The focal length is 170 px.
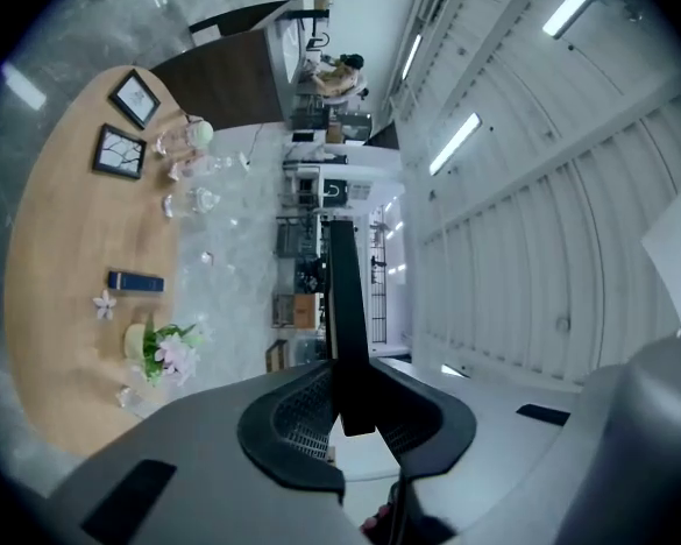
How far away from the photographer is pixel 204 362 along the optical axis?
1086 mm

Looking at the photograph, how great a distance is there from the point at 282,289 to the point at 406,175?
3.540 metres

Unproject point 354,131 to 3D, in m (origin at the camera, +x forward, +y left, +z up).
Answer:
(3.733, -0.318, 3.575)

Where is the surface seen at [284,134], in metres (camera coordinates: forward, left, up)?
(2.809, 1.096, 2.645)

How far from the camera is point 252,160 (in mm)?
1809

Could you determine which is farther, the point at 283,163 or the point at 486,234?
the point at 283,163

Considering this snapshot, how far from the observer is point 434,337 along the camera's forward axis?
281.9 centimetres

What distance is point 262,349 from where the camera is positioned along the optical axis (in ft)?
7.450

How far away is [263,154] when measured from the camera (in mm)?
2102

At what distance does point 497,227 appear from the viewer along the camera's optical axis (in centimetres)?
159.0

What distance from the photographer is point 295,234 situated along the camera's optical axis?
10.380 ft

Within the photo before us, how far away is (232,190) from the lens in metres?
1.507

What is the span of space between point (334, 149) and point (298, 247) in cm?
242.1

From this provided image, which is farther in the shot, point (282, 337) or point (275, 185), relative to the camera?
point (282, 337)

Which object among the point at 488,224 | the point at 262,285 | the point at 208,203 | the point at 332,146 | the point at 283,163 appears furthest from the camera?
the point at 332,146

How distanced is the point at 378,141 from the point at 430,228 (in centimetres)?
300.2

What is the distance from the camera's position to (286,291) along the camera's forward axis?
310.4 cm

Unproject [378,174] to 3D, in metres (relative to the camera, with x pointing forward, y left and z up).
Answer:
(3.438, -0.808, 2.118)

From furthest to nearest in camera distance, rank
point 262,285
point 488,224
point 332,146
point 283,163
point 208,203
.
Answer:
point 332,146 > point 283,163 > point 262,285 > point 488,224 > point 208,203

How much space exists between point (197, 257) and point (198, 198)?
95.5 cm

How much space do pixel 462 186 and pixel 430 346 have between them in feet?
9.132

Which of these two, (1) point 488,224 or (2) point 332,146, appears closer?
(1) point 488,224

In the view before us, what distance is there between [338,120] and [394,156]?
1.624 metres
